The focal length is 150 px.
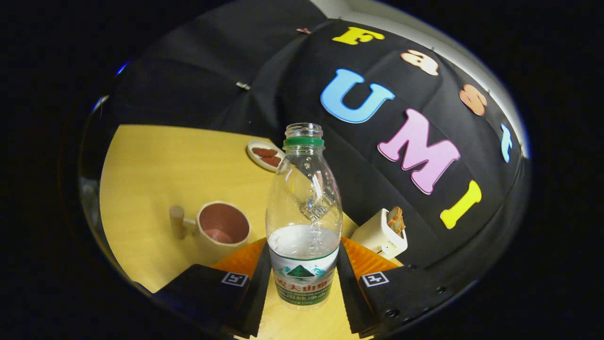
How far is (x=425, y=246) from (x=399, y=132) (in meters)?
0.642

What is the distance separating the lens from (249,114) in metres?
0.858

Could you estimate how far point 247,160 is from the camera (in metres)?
0.532

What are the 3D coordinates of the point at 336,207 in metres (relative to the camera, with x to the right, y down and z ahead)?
(0.022, 0.026, 0.108)

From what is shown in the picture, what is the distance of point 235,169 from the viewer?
44.8 centimetres

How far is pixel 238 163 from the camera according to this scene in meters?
0.488

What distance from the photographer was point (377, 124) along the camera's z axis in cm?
57.1

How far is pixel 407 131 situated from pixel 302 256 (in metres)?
0.662

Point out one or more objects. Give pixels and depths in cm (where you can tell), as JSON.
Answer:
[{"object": "cup", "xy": [221, 231]}, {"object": "small plate", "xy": [265, 155], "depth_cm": 60.9}, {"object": "bottle", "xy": [303, 222], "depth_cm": 9.9}, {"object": "toaster", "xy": [379, 234], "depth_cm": 30.8}, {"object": "table", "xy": [155, 179]}]

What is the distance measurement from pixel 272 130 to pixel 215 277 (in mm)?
844

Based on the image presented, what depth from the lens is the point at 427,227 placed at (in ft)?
1.681

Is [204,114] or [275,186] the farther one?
[204,114]

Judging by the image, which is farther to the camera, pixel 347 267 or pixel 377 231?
pixel 377 231

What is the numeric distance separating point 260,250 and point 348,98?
0.723 meters

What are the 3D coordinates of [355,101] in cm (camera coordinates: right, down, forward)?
(22.1, -38.2, 59.5)

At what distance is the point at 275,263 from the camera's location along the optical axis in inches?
4.07

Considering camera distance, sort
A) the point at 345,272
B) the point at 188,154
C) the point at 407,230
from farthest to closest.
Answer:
1. the point at 407,230
2. the point at 188,154
3. the point at 345,272

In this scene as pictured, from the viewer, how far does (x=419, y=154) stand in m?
0.509
